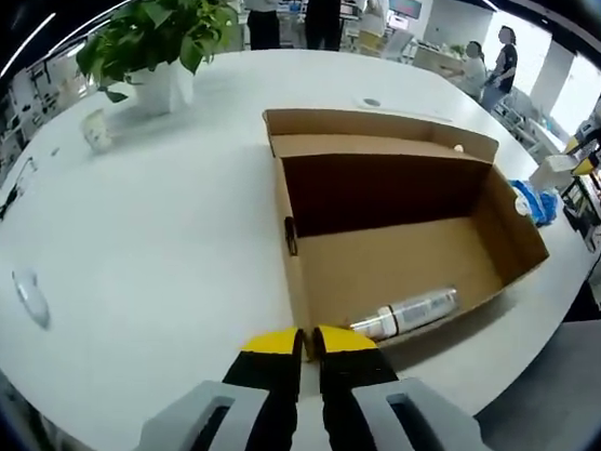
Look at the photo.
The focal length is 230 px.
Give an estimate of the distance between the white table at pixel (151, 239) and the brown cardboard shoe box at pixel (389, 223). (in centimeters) 28.7 centimeters
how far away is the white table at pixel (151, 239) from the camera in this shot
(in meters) 0.231 meters
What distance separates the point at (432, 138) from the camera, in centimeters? 34.5 centimeters
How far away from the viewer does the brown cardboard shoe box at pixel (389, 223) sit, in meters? 0.259 meters
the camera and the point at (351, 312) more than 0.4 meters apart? No
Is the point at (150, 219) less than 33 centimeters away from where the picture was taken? Yes
